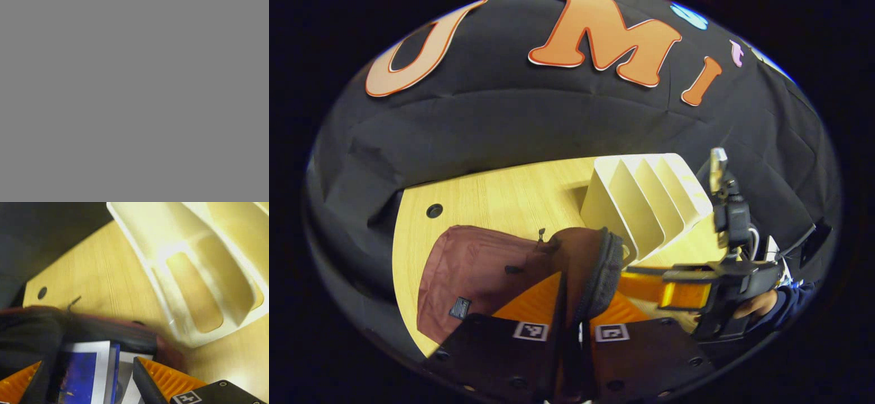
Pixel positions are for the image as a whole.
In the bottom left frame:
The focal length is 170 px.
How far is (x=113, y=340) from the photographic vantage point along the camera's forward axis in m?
0.266

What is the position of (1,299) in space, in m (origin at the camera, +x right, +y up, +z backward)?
(-0.565, 0.007, -0.564)

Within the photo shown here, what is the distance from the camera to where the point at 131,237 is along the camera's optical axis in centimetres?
17.8

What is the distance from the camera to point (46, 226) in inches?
14.65

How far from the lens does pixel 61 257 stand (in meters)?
0.538

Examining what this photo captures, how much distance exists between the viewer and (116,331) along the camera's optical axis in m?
0.264

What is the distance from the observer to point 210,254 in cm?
28.1

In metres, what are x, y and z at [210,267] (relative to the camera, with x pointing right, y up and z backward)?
(0.139, 0.066, -0.275)

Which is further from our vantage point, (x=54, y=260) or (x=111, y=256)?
(x=54, y=260)

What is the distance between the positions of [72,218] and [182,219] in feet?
0.976

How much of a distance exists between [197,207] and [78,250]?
404 mm

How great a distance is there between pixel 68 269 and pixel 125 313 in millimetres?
284

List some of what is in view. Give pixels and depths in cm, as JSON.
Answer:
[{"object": "bookshelf", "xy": [217, 241], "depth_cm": 27.9}]

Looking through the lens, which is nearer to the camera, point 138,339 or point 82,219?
point 138,339

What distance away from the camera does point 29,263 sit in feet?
1.638

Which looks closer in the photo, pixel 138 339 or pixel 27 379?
pixel 27 379

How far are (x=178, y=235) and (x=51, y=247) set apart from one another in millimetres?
392

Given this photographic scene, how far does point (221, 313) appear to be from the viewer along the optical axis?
24.3 centimetres
